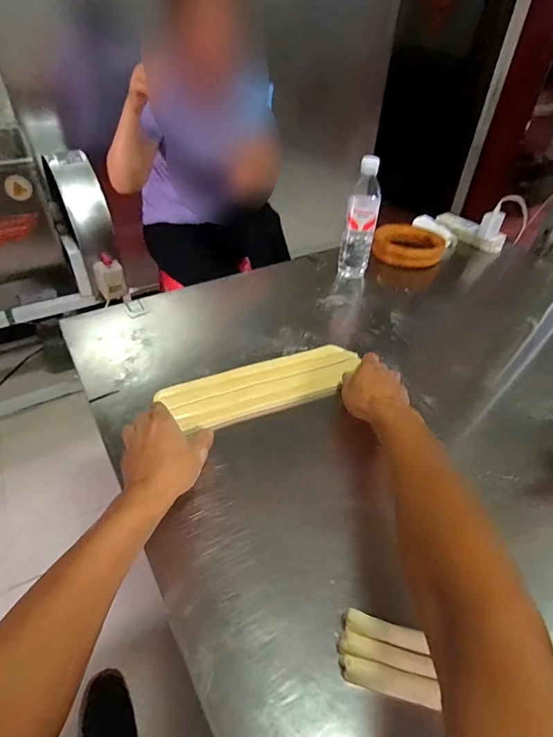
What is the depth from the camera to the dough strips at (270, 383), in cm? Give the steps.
Edges: (169, 412), (360, 360)
Real span across the line of sight ≈ 30.6 cm
Span in the image = √((360 − 169)² + (412 − 360)²) = 198 px
Focal length ≈ 410 px
Distance from the camera = focal length × real span / span in the image = 410 × 30.6 / 198 = 63.4 cm
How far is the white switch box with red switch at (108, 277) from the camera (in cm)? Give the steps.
Edges: (102, 253), (116, 300)
Real span across the line of sight ≈ 16.7 cm
Span in the image = √((116 − 102)² + (300 − 253)²) = 49 px
Distance from the camera = focal length × real span / span in the image = 410 × 16.7 / 49 = 139.7 cm
